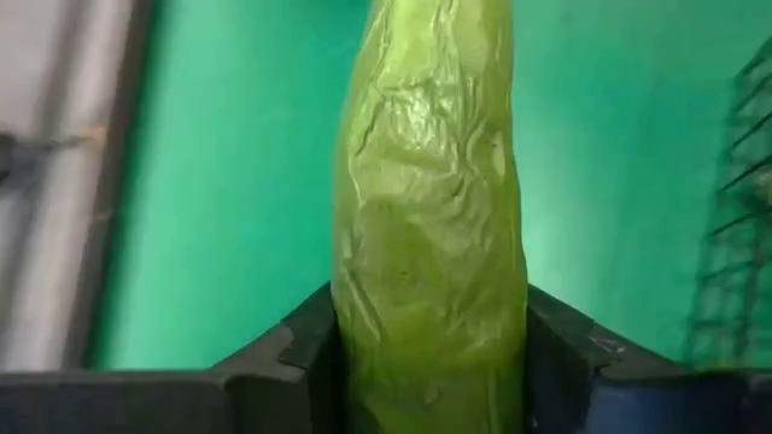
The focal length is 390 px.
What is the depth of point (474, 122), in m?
0.08
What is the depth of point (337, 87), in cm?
29.6
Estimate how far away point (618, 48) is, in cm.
27.6
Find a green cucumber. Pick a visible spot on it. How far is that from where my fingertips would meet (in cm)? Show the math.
Where the fingertips would meet: pixel (425, 289), depth ≈ 11.0 cm
Green cucumber: pixel (428, 217), depth ≈ 7.2 cm
Forward = object depth − fingertip depth = 7.2 − 11.0 = -3.8 cm
Right of the fingertips ≈ -0.3 cm
Down from the fingertips ≈ -2.0 cm
Straight-line distance = √(forward² + right² + down²) = √((-3.8)² + (-0.3)² + (-2.0)²) = 4.3 cm
